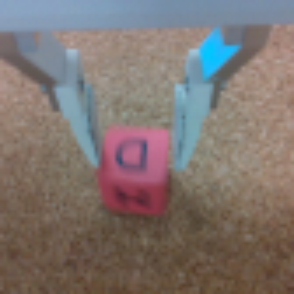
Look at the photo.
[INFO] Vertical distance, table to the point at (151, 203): 2.0 cm
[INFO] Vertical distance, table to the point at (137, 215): 0.0 cm
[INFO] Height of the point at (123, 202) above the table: 1.7 cm
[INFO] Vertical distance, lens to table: 20.1 cm
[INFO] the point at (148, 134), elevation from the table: 4.6 cm
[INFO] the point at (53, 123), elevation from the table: 0.0 cm
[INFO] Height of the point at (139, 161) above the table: 4.4 cm
